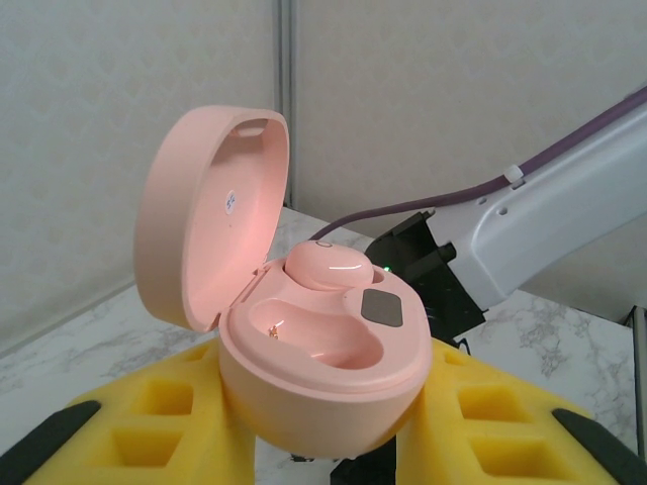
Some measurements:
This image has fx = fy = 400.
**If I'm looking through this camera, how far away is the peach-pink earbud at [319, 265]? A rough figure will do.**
The depth is 9cm.

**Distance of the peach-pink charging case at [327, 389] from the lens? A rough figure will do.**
Its depth is about 6cm.

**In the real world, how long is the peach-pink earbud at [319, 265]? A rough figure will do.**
around 2cm

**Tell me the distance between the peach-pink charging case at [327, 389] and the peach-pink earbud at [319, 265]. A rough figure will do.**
Around 3cm, point to point.

